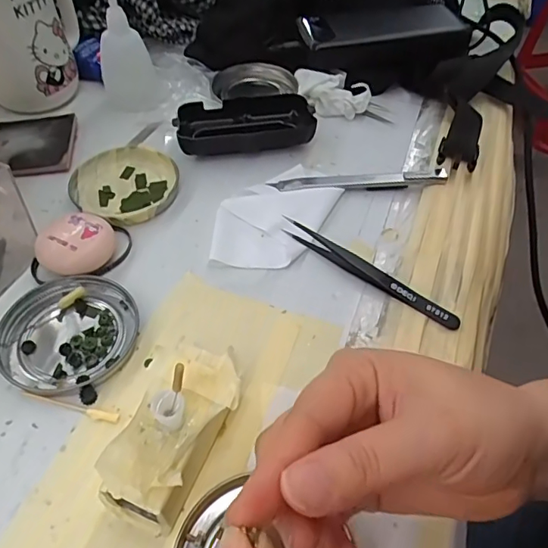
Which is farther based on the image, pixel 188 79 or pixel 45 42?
pixel 188 79

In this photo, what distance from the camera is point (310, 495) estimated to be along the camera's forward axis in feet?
0.51

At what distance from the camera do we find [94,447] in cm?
26.2

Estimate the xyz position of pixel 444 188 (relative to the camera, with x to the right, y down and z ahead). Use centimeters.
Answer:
(12.8, -6.4, 38.1)

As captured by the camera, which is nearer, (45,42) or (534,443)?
(534,443)

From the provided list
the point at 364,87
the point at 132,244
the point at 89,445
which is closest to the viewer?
the point at 89,445

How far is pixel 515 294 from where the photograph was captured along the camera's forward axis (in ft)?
3.69

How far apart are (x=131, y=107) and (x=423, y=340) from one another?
31.9cm

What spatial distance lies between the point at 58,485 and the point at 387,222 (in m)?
0.27

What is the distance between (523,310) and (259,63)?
0.91m

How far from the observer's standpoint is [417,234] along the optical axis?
1.153ft

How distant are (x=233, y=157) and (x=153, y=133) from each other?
81 mm

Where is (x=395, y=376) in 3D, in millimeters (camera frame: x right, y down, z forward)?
(48, 40, 200)

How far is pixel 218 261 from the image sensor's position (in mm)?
337

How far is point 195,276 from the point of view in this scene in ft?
1.09

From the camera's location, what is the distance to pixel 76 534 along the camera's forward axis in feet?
0.77

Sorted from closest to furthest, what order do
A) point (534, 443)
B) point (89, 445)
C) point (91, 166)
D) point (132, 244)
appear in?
point (534, 443) → point (89, 445) → point (132, 244) → point (91, 166)

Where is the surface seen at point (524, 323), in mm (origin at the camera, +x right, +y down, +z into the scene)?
(562, 111, 1145)

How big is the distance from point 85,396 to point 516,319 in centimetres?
108.4

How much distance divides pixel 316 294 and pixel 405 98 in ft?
0.81

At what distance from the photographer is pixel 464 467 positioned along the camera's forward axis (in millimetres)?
172

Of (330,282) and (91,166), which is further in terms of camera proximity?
(91,166)

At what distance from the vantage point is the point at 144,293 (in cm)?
32.2
